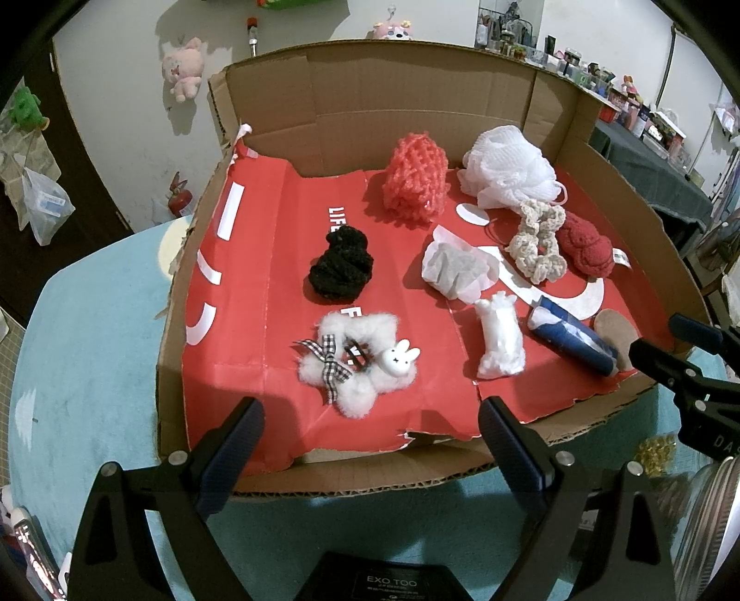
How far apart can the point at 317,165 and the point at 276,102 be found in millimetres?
77

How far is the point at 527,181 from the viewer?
0.19 metres

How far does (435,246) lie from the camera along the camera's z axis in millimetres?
183

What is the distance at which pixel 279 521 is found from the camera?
116 millimetres

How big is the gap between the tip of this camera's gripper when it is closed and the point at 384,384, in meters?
0.01

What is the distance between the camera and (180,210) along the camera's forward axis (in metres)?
1.00

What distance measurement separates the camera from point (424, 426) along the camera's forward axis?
0.13m

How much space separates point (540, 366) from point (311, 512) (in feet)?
0.52

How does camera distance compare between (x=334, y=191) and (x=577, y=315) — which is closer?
(x=577, y=315)

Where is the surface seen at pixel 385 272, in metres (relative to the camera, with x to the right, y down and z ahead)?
(0.010, -0.033, 0.189)

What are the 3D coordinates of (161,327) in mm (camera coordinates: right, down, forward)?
(-159, 5, 174)

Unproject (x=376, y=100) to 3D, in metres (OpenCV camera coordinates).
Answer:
(0.005, -0.188, 0.188)

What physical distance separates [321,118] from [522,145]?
0.17 meters

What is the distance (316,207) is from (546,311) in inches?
7.69

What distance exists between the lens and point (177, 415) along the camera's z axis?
0.294 feet

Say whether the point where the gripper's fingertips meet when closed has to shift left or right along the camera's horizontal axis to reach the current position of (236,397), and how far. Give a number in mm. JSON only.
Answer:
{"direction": "left", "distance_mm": 67}

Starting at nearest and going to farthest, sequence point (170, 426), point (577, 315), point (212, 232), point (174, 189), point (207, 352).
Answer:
point (170, 426) < point (207, 352) < point (212, 232) < point (577, 315) < point (174, 189)

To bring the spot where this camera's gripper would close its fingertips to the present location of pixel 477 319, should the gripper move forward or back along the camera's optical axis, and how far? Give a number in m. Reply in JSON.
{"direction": "forward", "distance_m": 0.039}

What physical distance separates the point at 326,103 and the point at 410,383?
22.7 cm

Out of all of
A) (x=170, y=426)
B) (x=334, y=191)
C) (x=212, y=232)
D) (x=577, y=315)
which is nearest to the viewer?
(x=170, y=426)

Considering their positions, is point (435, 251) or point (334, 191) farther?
point (334, 191)

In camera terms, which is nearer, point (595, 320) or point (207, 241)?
point (207, 241)

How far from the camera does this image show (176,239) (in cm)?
22.1

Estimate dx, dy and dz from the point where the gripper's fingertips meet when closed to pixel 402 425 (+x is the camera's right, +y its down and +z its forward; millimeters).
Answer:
(16, 18, 5)

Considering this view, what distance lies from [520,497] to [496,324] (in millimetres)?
97

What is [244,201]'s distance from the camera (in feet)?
0.60

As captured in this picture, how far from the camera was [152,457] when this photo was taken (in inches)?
4.97
